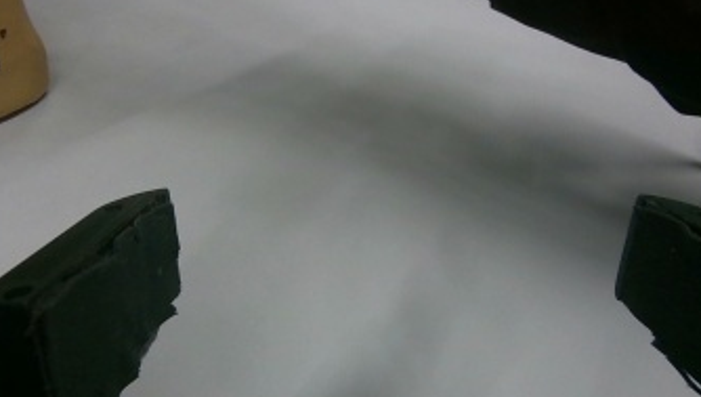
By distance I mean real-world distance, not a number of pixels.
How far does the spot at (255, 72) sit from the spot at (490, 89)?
16.3 cm.
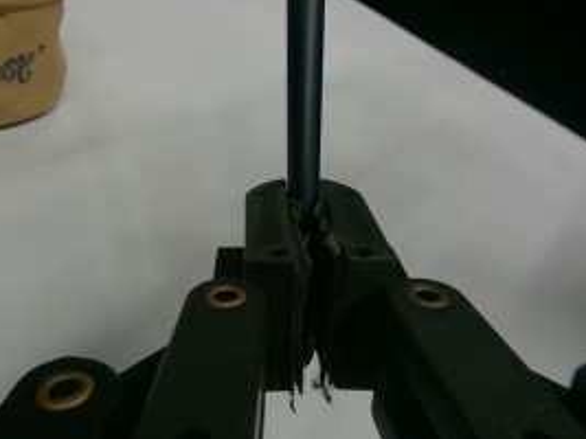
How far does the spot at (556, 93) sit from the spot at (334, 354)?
58.4 cm.
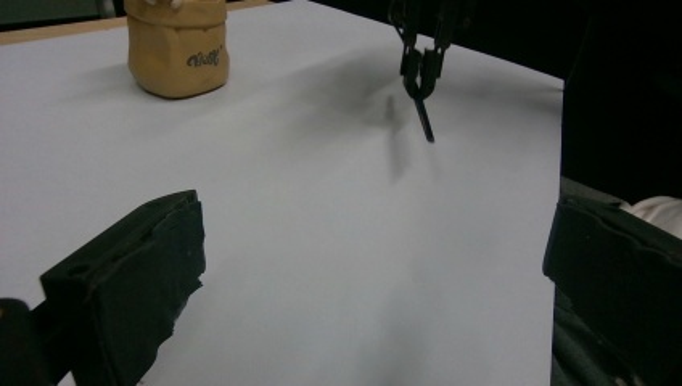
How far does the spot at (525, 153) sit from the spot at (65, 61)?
44.4 cm.
